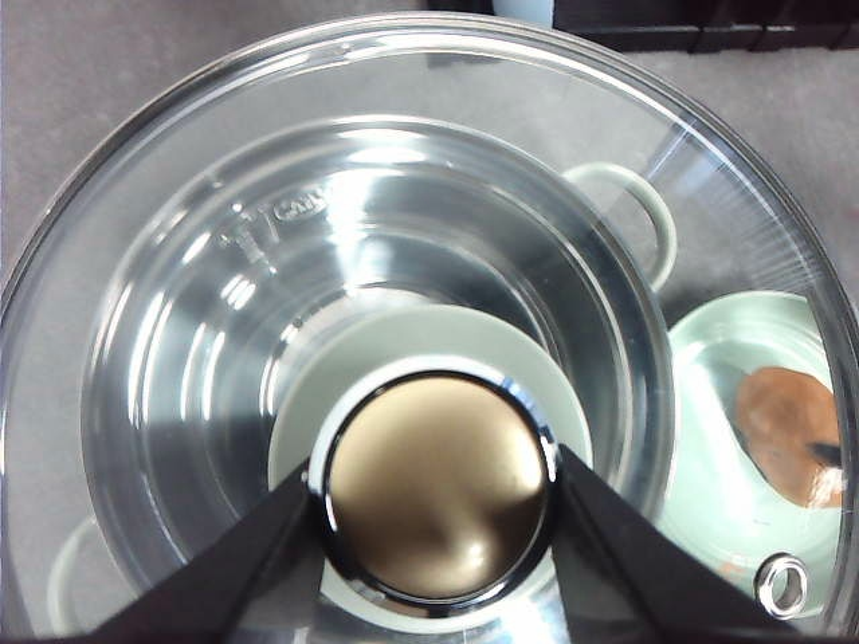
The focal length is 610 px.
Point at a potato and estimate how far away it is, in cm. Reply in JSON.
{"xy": [791, 432], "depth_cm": 38.7}
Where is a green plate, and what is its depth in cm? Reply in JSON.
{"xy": [720, 471], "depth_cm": 40.1}
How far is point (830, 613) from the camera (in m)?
0.167
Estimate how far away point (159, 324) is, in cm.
21.3
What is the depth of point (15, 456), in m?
0.169
